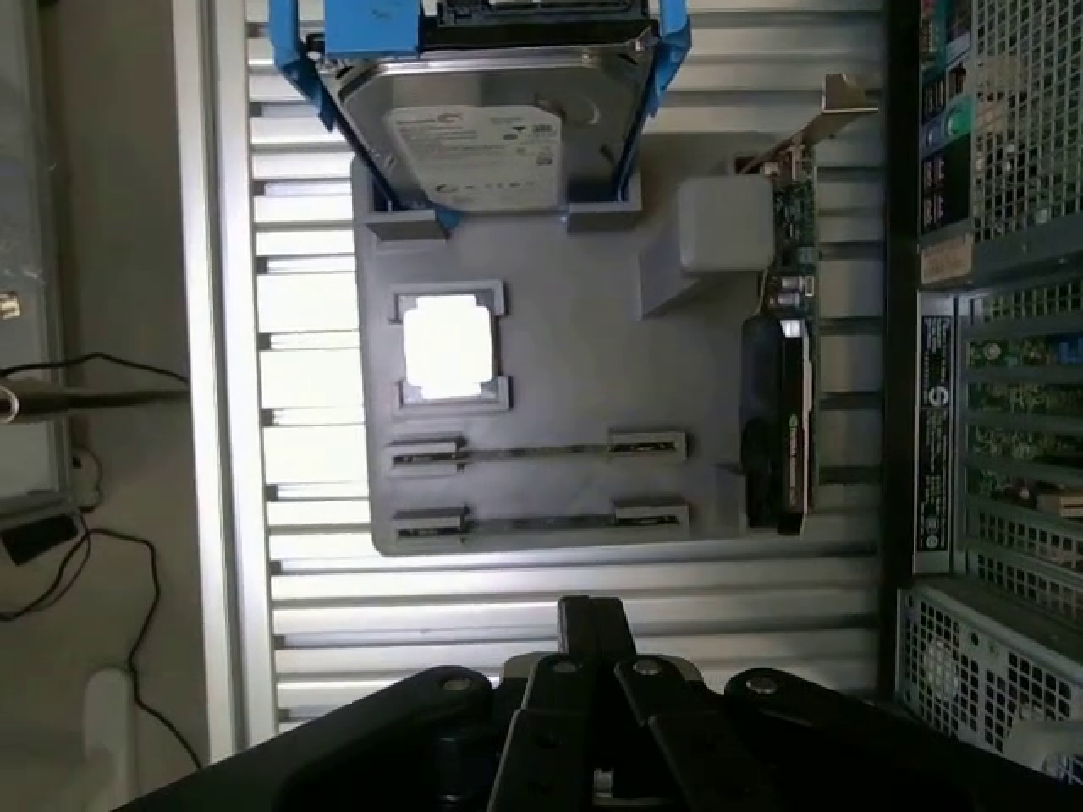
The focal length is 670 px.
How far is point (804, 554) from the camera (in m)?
0.35
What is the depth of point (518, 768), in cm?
7.7
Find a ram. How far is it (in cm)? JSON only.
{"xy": [542, 523], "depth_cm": 34.2}
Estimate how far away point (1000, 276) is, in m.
0.28
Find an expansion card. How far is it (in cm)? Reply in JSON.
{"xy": [782, 389], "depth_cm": 26.9}
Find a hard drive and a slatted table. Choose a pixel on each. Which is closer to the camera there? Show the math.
Hard drive: at (493, 127), depth ≈ 23.2 cm
Slatted table: at (307, 592), depth ≈ 35.6 cm
Comparison: 23.2 < 35.6
Closer to the camera: hard drive
